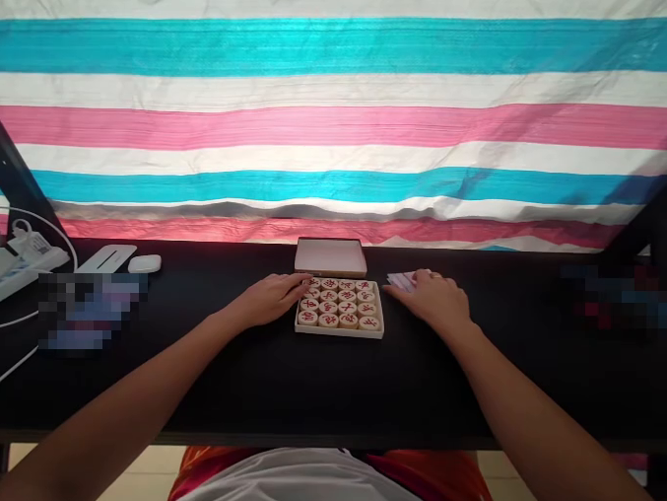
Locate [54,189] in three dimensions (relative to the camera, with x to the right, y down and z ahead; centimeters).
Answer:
(-49.8, -14.1, 50.1)

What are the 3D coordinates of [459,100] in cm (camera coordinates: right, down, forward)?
(17.5, -27.9, 42.7)

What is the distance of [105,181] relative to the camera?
47.9 cm

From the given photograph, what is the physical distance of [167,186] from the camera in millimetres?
502

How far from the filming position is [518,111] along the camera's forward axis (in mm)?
473

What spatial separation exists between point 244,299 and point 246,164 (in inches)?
10.66

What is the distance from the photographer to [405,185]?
21.45 inches

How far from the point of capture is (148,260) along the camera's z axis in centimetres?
52.4

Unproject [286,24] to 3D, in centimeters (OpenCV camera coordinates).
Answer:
(-5.2, -33.2, 31.0)

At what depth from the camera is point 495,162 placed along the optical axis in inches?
20.22

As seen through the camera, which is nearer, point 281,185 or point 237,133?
point 237,133

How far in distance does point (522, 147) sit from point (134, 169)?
1.995 feet

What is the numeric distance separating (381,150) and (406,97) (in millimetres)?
101

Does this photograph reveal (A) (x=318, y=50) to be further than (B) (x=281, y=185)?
No

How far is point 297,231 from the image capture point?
0.614m

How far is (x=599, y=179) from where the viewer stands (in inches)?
21.71

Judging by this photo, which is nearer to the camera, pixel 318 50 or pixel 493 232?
pixel 318 50

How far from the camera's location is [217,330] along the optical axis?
0.376m

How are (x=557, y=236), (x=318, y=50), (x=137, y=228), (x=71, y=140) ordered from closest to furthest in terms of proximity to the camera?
(x=318, y=50) < (x=71, y=140) < (x=137, y=228) < (x=557, y=236)

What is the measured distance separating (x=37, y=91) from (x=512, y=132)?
70.2 cm

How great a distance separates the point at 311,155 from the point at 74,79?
348 mm

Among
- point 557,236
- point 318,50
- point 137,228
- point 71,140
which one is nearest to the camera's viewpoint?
point 318,50

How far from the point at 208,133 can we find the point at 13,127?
1.058 ft
